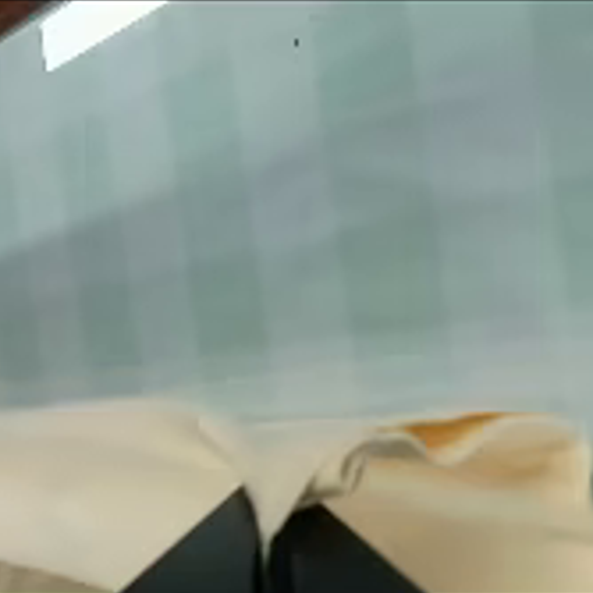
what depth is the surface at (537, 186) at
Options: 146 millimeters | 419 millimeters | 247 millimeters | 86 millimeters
247 millimeters

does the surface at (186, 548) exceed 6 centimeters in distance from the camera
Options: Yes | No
Yes

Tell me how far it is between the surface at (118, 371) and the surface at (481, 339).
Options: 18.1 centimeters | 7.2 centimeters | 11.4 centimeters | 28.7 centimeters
18.1 centimeters

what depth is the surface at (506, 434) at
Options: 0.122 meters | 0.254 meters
0.254 meters

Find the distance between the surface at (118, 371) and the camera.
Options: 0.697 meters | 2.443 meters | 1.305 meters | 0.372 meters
0.372 meters

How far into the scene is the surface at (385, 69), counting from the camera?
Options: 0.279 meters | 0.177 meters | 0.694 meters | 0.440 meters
0.279 meters

